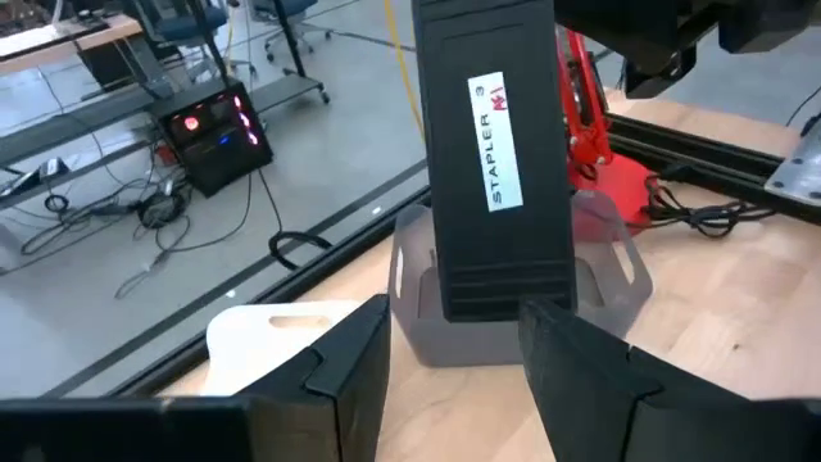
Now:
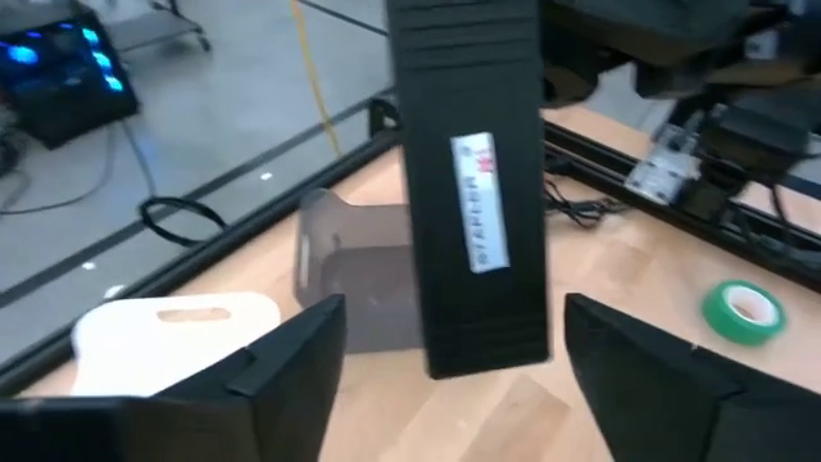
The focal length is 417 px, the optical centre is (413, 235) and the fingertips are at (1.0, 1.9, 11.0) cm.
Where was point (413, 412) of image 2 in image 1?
[509, 433]
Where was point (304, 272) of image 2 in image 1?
[398, 283]
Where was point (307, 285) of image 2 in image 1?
[400, 294]
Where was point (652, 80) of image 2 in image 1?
[739, 27]
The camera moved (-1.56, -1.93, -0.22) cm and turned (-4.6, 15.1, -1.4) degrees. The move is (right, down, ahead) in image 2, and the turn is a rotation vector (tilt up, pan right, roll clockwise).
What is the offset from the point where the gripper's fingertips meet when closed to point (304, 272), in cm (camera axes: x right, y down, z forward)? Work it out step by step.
In image 1: (398, 283)
Lens distortion: small
With the camera's turn undone = (398, 283) rotated by (4.6, -15.1, 1.4) degrees = (284, 249)
Shift in y = 249 - 272 = -23 px
Pixels from centre = 249 - 235 = 14 px
Depth = (focal length · move down - pixels from centre · move ahead) / shift = (417 · (-1.93) - 14 · (-0.22)) / (-23) = (-804.81 - (-3.08)) / (-23) = -801.73 / (-23) = 34.9 cm
Right of the camera = (x - centre x) · depth / focal length = (304 - 413) · 34.9 / 417 = -9.1 cm
Down from the camera = (y - centre y) · depth / focal length = (272 - 235) · 34.9 / 417 = 3.1 cm
From the fingertips = (right, down, depth) - fingertips = (-9.1, 3.1, 34.9) - (1.0, 1.9, 11.0) = (-10.1, 1.2, 23.9) cm
If I closed now, would that point be between the fingertips? no
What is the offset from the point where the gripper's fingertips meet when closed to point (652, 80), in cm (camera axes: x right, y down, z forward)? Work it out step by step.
In image 1: (739, 27)
Lens distortion: small
With the camera's turn undone = (739, 27) rotated by (4.6, -15.1, 1.4) degrees = (602, 25)
Shift in y = 25 - 80 = -55 px
Pixels from centre = 25 - 235 = -210 px
Depth = (focal length · move down - pixels from centre · move ahead) / shift = (417 · (-1.93) - (-210) · (-0.22)) / (-55) = (-804.81 - 46.2) / (-55) = -851.01 / (-55) = 15.5 cm
Right of the camera = (x - centre x) · depth / focal length = (652 - 413) · 15.5 / 417 = 8.9 cm
Down from the camera = (y - centre y) · depth / focal length = (80 - 235) · 15.5 / 417 = -5.8 cm
From the fingertips = (right, down, depth) - fingertips = (8.9, -5.8, 15.5) - (1.0, 1.9, 11.0) = (7.9, -7.7, 4.5) cm
If I closed now, would that point be between the fingertips? no
